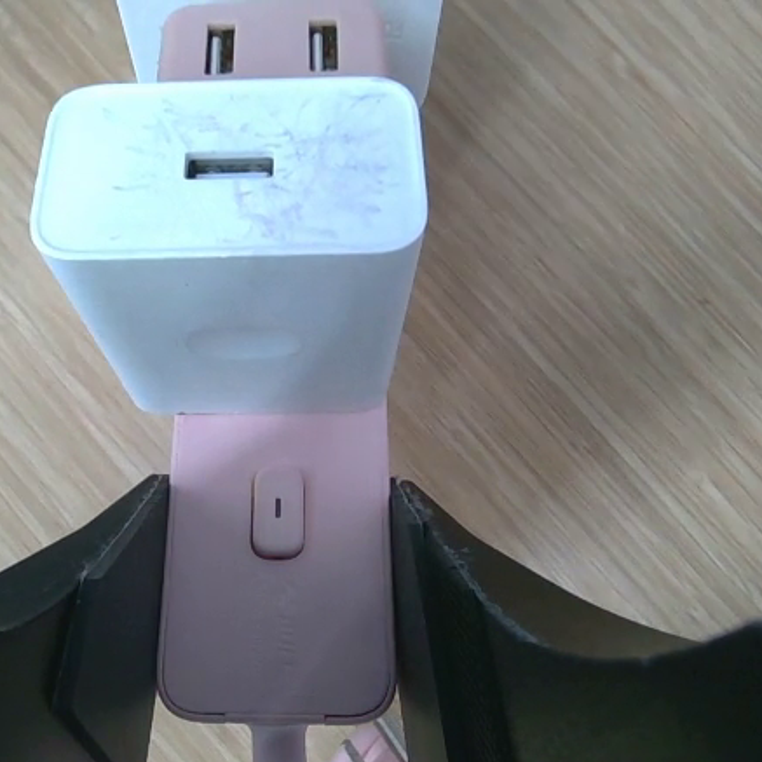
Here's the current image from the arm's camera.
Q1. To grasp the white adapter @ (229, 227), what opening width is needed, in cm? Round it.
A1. ~5 cm

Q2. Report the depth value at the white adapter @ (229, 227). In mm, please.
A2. ~89 mm

